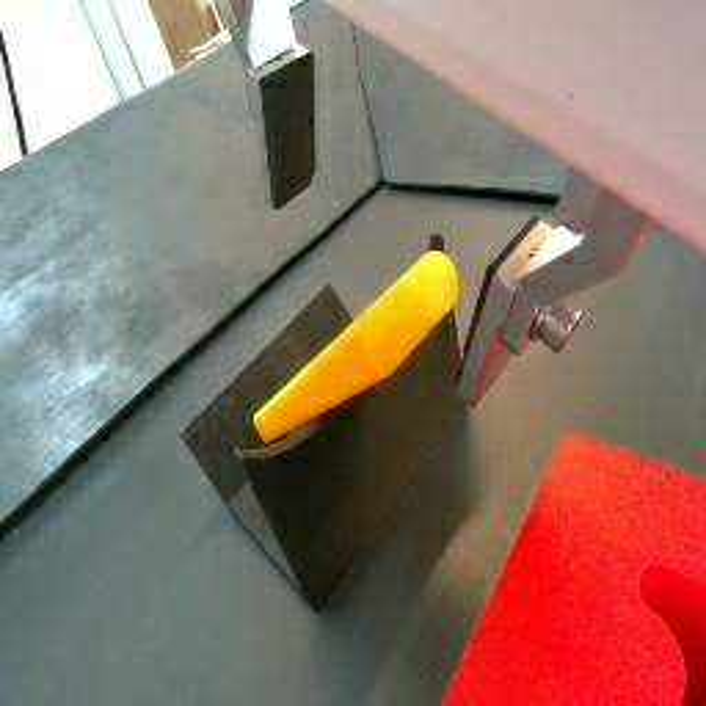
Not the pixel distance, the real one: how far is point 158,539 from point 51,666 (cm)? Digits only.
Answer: 6.5
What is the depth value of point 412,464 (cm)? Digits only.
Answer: 21.8
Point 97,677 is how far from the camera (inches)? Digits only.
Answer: 8.1
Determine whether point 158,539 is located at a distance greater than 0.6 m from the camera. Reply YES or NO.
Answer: NO
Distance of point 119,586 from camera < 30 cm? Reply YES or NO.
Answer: YES
